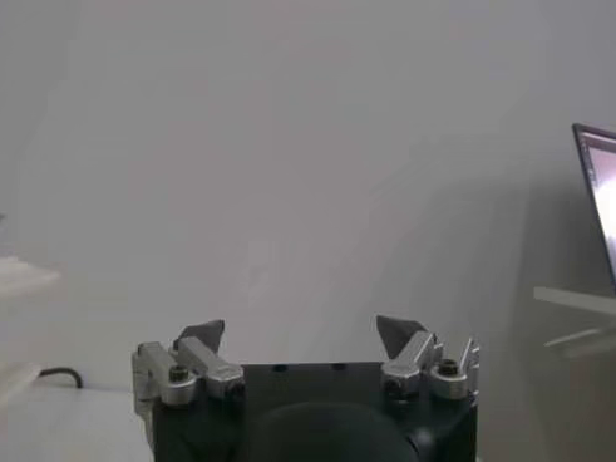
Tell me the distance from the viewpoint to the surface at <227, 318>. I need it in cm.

I'd estimate 58.0 centimeters.

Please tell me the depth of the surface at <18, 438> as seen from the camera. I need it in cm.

It's about 38.5 centimeters away.

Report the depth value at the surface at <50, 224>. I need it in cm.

That's 53.6 centimeters.

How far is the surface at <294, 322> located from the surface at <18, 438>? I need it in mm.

Looks like 347 millimeters.

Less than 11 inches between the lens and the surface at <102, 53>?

No

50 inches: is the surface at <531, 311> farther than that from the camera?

No

